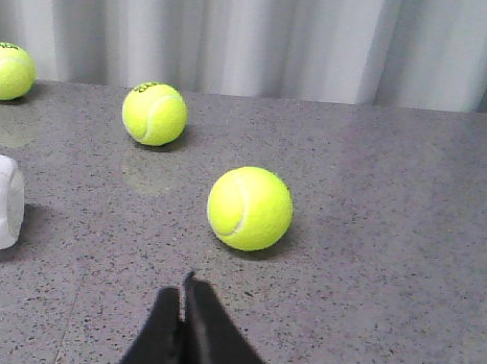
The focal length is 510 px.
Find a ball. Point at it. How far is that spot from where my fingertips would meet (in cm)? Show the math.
Where the fingertips would meet: at (189, 322), depth ≈ 11.7 cm
Ball: at (249, 207), depth ≈ 37.8 cm
Forward = object depth − fingertip depth = 37.8 − 11.7 = 26.1 cm
Right of the fingertips ≈ 5.0 cm
Down from the fingertips ≈ -1.3 cm
Total distance = √(forward² + right² + down²) = √(26.1² + 5.0² + (-1.3)²) = 26.6 cm
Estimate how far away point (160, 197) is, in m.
0.469
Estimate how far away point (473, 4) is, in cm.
61.2
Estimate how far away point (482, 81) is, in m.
0.657
